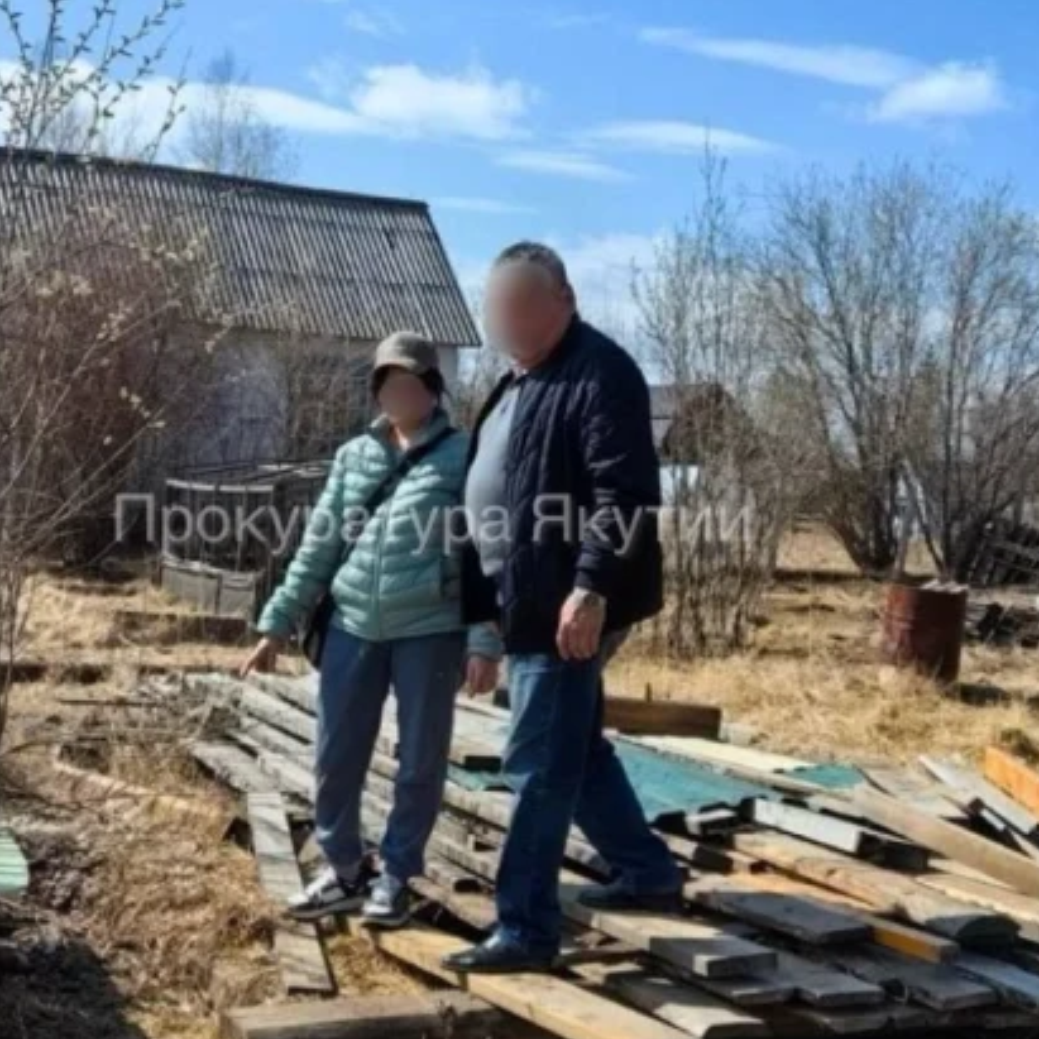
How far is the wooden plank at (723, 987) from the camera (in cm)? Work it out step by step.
Opposite edges: (667, 972), (794, 996)
Actual size ≈ 31.2 cm
Size in the image = √((794 - 667)² + (996 - 972)²) = 129 px
Focal length ≈ 1570 px
Distance = focal length × actual size / size in the image = 1570 × 31.2 / 129 = 379.7 cm
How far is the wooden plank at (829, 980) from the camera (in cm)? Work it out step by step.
Opposite edges: (775, 956), (885, 1000)
Actual size ≈ 28.8 cm
Size in the image = √((885 - 775)² + (1000 - 956)²) = 118 px
Distance = focal length × actual size / size in the image = 1570 × 28.8 / 118 = 383.2 cm
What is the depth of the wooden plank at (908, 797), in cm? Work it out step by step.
Opposite edges: (867, 768), (962, 821)
Actual size ≈ 39.2 cm
Size in the image = √((962 - 867)² + (821 - 768)²) = 109 px
Distance = focal length × actual size / size in the image = 1570 × 39.2 / 109 = 564.6 cm
